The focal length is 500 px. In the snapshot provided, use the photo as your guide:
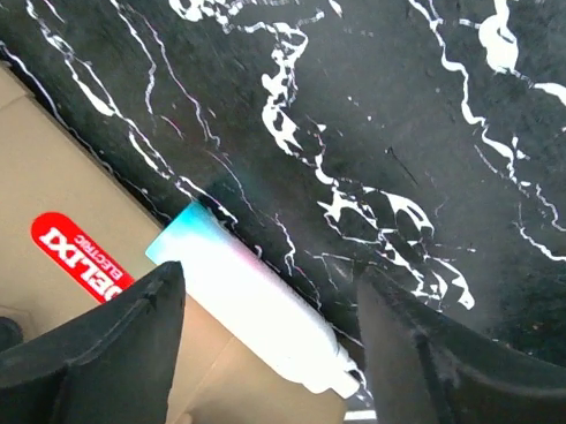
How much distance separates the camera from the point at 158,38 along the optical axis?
249mm

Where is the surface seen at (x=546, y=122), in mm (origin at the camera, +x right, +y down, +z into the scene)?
(100, -34, 189)

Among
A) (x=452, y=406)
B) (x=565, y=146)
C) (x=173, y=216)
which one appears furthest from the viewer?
(x=173, y=216)

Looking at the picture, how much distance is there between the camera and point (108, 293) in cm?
28.4

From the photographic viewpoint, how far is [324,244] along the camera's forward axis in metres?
0.284

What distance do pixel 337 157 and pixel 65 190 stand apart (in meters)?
0.166

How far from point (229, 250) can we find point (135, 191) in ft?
0.293

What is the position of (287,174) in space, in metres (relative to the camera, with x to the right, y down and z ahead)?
(0.002, -0.020, 0.265)

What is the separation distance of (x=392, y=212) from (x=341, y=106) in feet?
0.196

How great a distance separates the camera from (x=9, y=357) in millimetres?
79

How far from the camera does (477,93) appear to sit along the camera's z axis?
0.194m

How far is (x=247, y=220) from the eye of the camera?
30.3cm

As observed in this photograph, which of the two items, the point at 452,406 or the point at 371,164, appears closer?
the point at 452,406

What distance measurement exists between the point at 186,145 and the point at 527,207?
18.0 centimetres

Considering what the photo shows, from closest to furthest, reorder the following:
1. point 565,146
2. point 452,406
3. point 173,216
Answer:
point 452,406, point 565,146, point 173,216

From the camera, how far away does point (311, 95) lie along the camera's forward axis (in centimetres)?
22.9

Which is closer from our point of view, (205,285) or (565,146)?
(565,146)

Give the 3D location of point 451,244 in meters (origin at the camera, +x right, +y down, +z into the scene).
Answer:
(0.082, 0.016, 0.243)

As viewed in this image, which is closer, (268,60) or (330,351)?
(268,60)

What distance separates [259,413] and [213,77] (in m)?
0.201

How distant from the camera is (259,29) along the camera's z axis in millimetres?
220

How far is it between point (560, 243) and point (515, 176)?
0.038 metres

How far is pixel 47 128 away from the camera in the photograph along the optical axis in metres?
0.307
